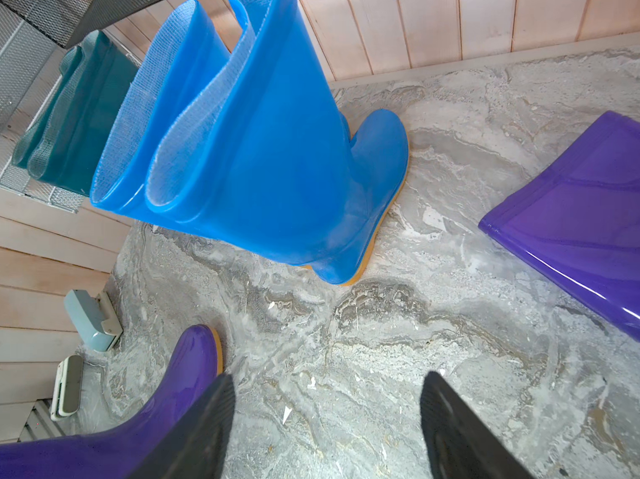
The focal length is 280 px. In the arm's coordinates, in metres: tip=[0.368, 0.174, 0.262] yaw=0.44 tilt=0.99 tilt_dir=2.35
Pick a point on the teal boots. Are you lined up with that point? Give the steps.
Teal boots: at (82, 111)
Spot straight below the gripper: (438, 378)
Gap right in the picture: about -0.266 m
Gap up in the picture: about 0.222 m
Picture right, in the arm's axes = (cos(yaw), sin(yaw)) = (cos(0.44), sin(0.44)) = (0.905, 0.426)
Picture up, in the arm's axes = (-sin(yaw), cos(yaw)) = (-0.426, 0.905)
Move = gap right * picture right + gap up * picture up = -0.266 * (0.905, 0.426) + 0.222 * (-0.426, 0.905) = (-0.335, 0.088) m
New position = tip + move = (0.368, 0.174) + (-0.335, 0.088) = (0.033, 0.262) m
Length of the move = sqrt((-0.335)^2 + 0.088^2) = 0.346 m
Lined up (within 0.02 m)? 0.346 >= 0.02, so no
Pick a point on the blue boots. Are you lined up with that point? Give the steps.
Blue boots: at (248, 155)
Spot straight below the gripper: (438, 378)
Gap right in the picture: about -0.055 m
Gap up in the picture: about 0.112 m
Picture right, in the arm's axes = (cos(yaw), sin(yaw)) = (cos(0.44), sin(0.44)) = (0.905, 0.426)
Picture up, in the arm's axes = (-sin(yaw), cos(yaw)) = (-0.426, 0.905)
Move = gap right * picture right + gap up * picture up = -0.055 * (0.905, 0.426) + 0.112 * (-0.426, 0.905) = (-0.097, 0.078) m
New position = tip + move = (0.368, 0.174) + (-0.097, 0.078) = (0.271, 0.252) m
Length of the move = sqrt((-0.097)^2 + 0.078^2) = 0.124 m
Lined up (within 0.02 m)? 0.124 >= 0.02, so no
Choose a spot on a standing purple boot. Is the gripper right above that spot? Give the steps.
Standing purple boot: at (169, 400)
Spot straight below the gripper: (438, 378)
Gap right in the picture: about -0.328 m
Gap up in the picture: about -0.028 m
Picture right, in the arm's axes = (cos(yaw), sin(yaw)) = (cos(0.44), sin(0.44)) = (0.905, 0.426)
Picture up, in the arm's axes = (-sin(yaw), cos(yaw)) = (-0.426, 0.905)
Move = gap right * picture right + gap up * picture up = -0.328 * (0.905, 0.426) + (-0.028) * (-0.426, 0.905) = (-0.285, -0.165) m
New position = tip + move = (0.368, 0.174) + (-0.285, -0.165) = (0.083, 0.009) m
Length of the move = sqrt((-0.285)^2 + (-0.165)^2) = 0.329 m
Lined up (within 0.02 m)? 0.329 >= 0.02, so no
